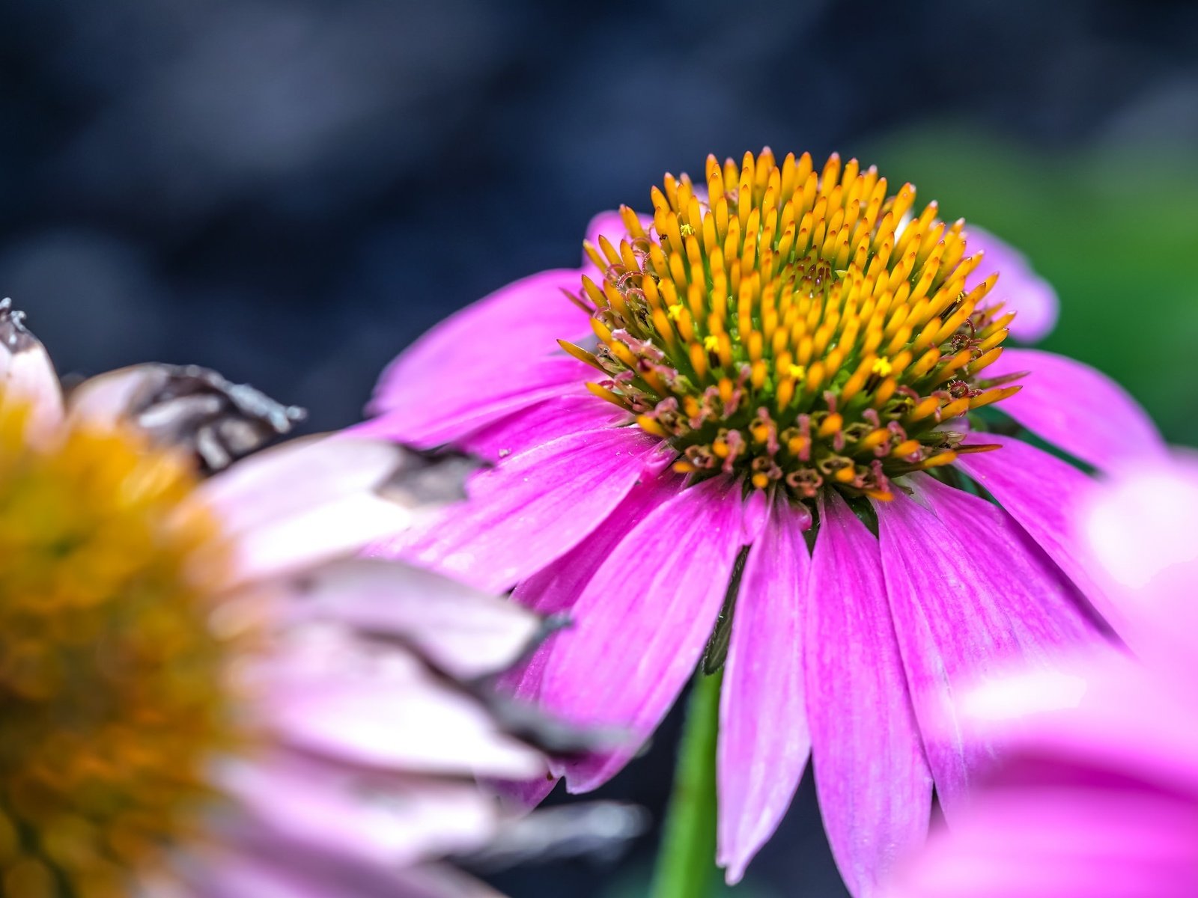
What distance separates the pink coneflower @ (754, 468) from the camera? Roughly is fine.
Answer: The camera is 14 cm from the pink coneflower @ (754, 468).
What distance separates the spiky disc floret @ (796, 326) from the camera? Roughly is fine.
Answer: The camera is 15 cm from the spiky disc floret @ (796, 326).
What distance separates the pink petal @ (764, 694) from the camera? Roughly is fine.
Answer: The camera is 13 cm from the pink petal @ (764, 694).
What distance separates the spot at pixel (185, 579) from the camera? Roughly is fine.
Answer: The camera is 11 cm from the spot at pixel (185, 579).
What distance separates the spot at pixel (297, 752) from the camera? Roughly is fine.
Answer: The camera is 11 cm from the spot at pixel (297, 752).
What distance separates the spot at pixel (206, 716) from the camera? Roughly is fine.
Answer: The camera is 11 cm from the spot at pixel (206, 716).
